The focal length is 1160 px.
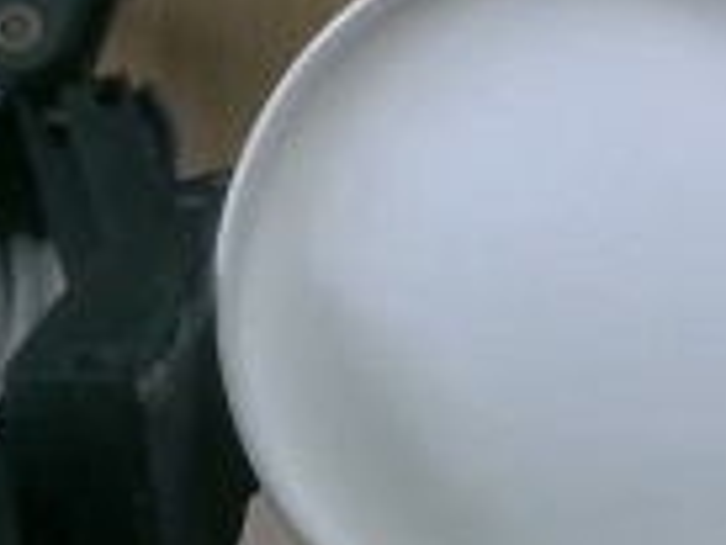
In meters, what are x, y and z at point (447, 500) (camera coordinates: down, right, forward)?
(0.015, 0.006, 0.077)

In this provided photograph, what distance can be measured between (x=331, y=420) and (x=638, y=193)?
26 mm

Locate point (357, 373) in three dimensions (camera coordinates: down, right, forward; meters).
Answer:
(0.007, 0.000, 0.079)

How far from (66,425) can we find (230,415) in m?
0.016

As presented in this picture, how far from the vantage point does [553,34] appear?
76 mm

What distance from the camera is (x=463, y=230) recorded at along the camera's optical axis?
78 millimetres

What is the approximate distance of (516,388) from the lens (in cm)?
7.7

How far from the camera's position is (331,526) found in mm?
77

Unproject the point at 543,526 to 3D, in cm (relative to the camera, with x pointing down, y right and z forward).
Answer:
(1.7, 1.2, 7.6)

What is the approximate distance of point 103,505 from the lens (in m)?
0.071

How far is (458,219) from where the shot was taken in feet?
0.256

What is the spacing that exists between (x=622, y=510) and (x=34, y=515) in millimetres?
36

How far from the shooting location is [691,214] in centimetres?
7.6

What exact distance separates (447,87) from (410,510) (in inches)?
1.11

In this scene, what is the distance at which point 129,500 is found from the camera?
0.232 ft

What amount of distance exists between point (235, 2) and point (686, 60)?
27.3 centimetres

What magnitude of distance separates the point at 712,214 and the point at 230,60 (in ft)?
0.853

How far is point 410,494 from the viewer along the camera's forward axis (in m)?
0.078
